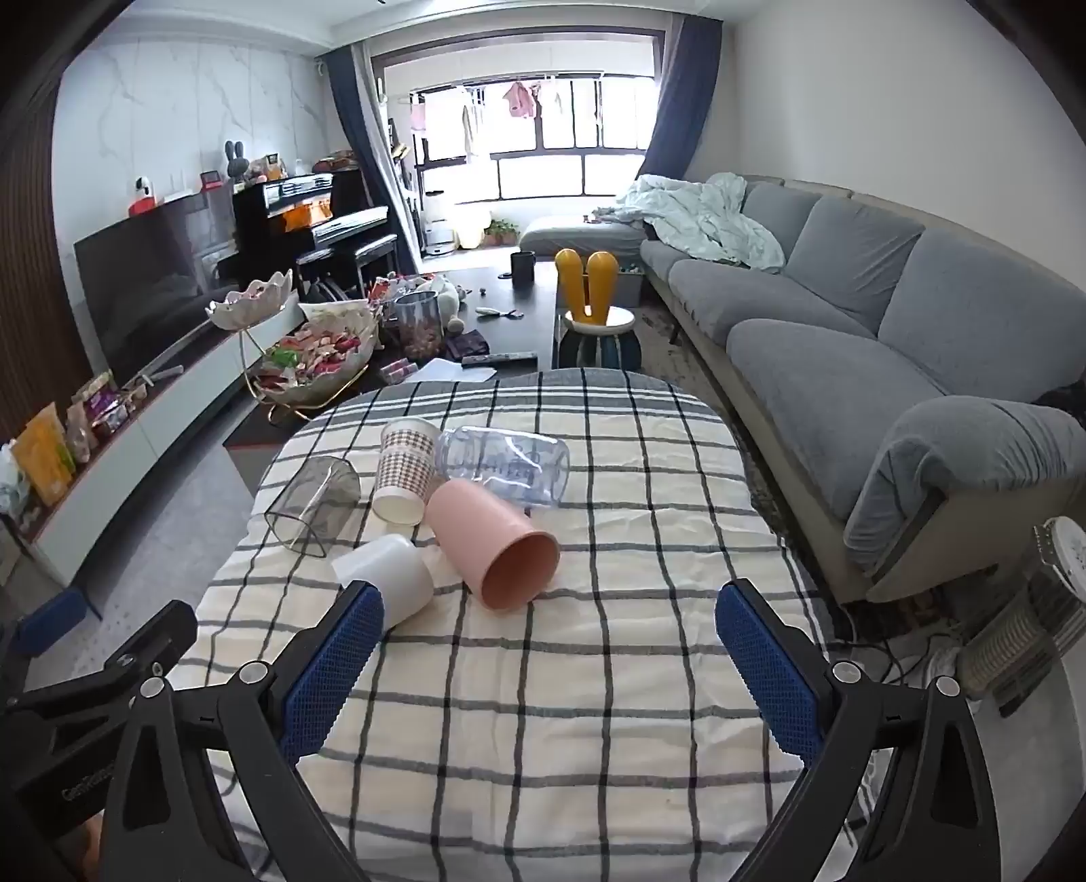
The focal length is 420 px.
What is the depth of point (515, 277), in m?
1.375
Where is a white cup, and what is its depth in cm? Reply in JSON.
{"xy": [386, 562], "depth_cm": 28.5}
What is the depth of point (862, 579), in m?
0.563
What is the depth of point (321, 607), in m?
0.316
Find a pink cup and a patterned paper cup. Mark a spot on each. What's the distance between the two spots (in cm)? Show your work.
Pink cup: pixel (461, 525), depth ≈ 31.4 cm
Patterned paper cup: pixel (401, 485), depth ≈ 36.5 cm
Difference in the image plane ≈ 7.3 cm
Depth difference = 36.5 - 31.4 = 5.1 cm
Straight-line distance = √(difference in the image plane² + depth difference²) = √(7.3² + 5.1²) = 8.9 cm
